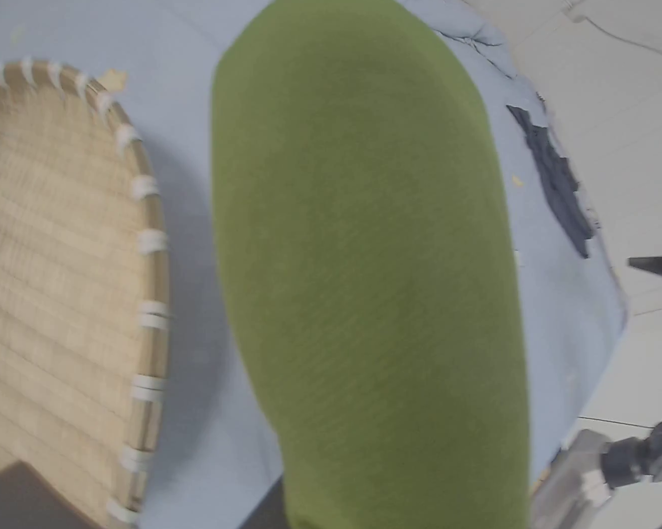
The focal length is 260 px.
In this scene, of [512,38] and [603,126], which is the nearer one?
[603,126]

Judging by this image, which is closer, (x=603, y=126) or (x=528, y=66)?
(x=603, y=126)

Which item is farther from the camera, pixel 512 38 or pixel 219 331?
pixel 512 38

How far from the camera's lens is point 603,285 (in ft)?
1.719

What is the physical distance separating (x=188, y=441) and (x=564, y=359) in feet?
1.702

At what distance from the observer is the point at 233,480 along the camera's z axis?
0.445 feet

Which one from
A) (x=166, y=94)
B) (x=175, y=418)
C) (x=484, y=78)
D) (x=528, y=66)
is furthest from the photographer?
(x=528, y=66)

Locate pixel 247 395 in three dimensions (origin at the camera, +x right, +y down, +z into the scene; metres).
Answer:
(-0.056, 0.084, 0.157)

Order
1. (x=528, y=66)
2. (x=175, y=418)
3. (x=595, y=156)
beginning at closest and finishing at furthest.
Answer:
(x=175, y=418) → (x=595, y=156) → (x=528, y=66)

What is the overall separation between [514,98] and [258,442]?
103.5 centimetres

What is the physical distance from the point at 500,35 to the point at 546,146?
1.612 ft

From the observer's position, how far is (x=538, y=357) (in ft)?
0.939

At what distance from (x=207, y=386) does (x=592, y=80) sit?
1440 mm

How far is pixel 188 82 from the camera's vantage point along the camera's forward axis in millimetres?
197

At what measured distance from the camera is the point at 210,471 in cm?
13.3

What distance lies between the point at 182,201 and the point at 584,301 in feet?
2.411

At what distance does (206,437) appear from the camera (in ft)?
0.459

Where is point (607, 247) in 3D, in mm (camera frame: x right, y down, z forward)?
(1006, -61, 619)

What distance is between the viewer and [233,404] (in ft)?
0.501

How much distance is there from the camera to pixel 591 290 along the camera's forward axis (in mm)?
458

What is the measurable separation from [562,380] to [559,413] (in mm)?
57

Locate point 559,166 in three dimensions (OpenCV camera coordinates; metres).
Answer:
(0.614, -0.276, 0.511)

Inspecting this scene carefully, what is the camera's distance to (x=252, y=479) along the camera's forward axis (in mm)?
140
